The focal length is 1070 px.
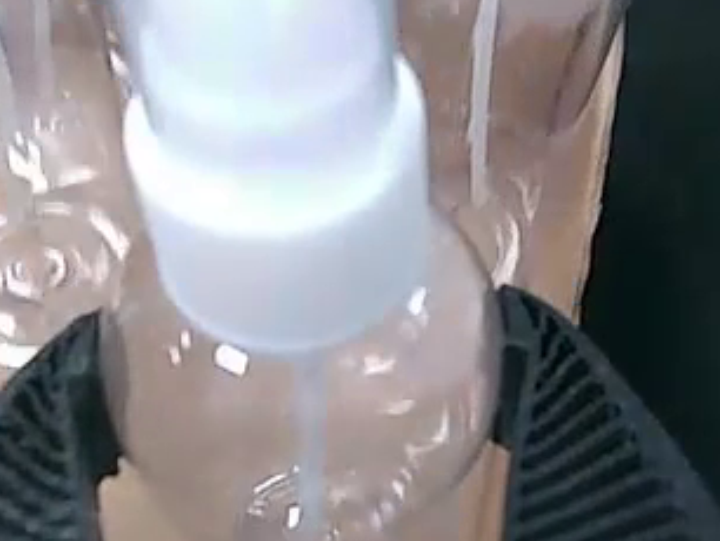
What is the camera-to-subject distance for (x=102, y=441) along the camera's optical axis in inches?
4.59

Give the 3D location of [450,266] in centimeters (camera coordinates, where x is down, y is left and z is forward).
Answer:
(0.0, -1.0, 12.0)

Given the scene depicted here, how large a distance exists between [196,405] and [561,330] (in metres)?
0.042

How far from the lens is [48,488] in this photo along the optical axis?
0.333 ft

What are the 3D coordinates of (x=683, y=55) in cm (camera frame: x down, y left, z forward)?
(-5.3, -7.9, 25.8)

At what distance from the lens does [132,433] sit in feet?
0.387

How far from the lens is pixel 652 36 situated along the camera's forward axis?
0.857 ft

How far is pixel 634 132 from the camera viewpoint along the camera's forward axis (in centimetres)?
24.6

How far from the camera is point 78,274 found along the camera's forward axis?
21.3 cm

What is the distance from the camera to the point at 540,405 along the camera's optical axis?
113mm

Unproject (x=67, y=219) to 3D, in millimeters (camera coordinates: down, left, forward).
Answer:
(-10, 59, 215)

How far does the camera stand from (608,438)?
10.7cm

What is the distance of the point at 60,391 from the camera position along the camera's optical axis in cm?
11.4
